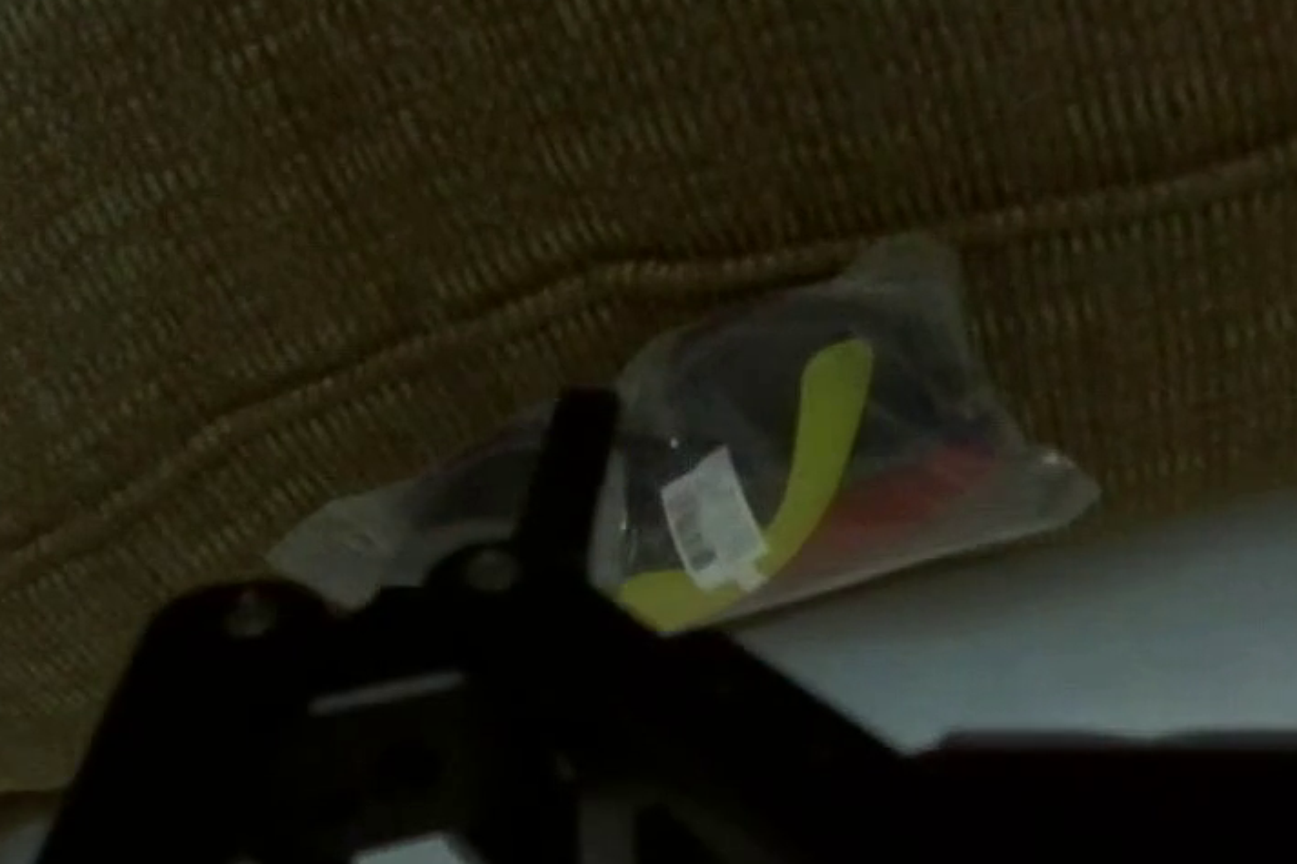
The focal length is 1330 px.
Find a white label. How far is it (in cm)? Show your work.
Pixel: (710, 517)
Opposite edges: (690, 470), (737, 584)
Size in pixels = sqrt((737 - 690)^2 + (584 - 470)^2) = 123 px
Actual size: about 2.3 cm
Distance from the camera = focal length * actual size / size in pixels = 1330 * 2.3 / 123 = 24.9 cm
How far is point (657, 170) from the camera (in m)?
0.24
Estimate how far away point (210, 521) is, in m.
0.28
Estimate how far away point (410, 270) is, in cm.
25.4
